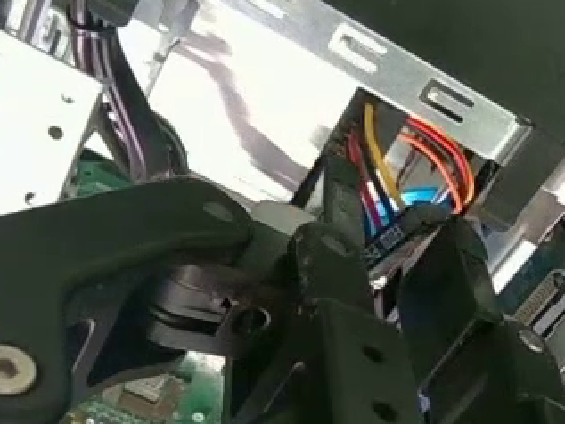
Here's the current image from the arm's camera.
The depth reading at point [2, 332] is 7.3 centimetres.
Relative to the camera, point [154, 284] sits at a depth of 10.3 centimetres.
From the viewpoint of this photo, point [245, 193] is 35.8 centimetres away.
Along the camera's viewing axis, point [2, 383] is 6.7 centimetres out.
